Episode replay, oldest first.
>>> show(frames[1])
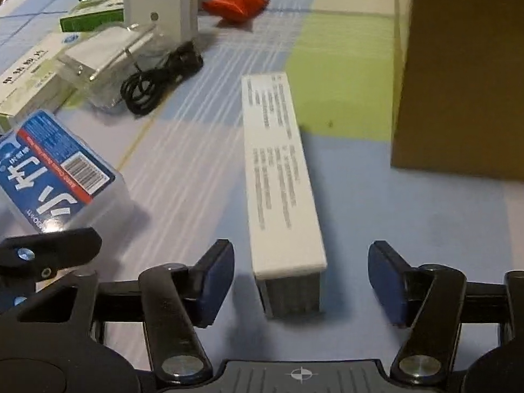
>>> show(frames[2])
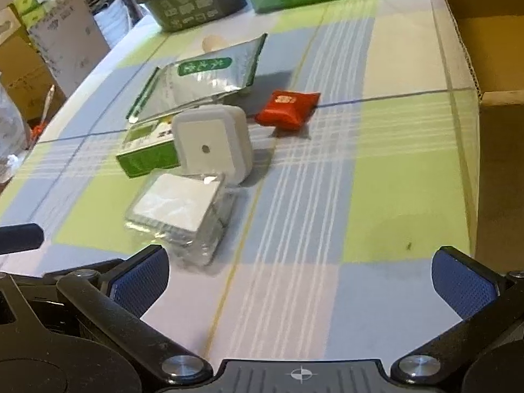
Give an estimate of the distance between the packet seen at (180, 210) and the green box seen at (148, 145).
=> 122 millimeters.
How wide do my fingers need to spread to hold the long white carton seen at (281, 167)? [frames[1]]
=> 26 millimeters.
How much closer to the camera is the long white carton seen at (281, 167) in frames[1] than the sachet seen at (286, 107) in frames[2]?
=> 196 millimeters.
